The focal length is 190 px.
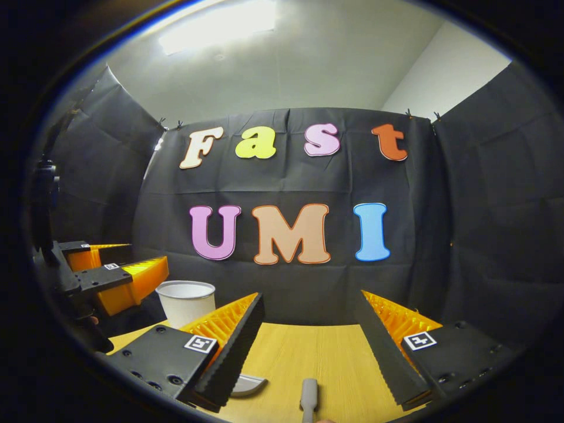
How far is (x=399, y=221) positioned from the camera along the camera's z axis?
51.0 centimetres

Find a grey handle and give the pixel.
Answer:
[309,396]

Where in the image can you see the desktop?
[309,353]

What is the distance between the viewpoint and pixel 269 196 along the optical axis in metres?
0.60

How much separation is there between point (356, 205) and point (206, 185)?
514 mm

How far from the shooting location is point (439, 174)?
0.51m

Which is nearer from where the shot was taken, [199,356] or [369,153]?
[199,356]

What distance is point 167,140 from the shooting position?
727 mm

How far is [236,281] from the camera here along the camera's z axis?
0.57 meters

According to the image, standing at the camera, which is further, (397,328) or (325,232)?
(325,232)

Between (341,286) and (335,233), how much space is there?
7.27 inches

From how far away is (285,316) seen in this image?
20.54 inches

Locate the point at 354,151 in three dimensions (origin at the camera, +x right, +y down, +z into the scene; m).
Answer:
(0.231, -0.229, 0.579)

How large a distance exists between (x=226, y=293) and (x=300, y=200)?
418 mm

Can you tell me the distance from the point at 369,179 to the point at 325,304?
464 millimetres

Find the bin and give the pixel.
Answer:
(185,300)

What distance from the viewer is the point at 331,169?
58.1cm

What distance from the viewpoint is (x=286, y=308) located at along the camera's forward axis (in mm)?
527

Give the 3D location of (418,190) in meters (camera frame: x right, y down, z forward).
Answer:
(0.437, -0.090, 0.513)
